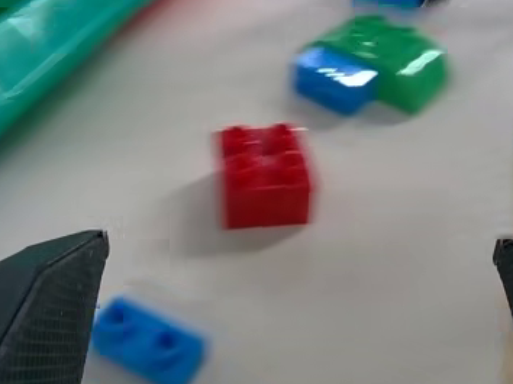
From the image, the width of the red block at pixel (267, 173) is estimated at 3.2 cm.
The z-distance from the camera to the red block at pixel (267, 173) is 19.7 cm.
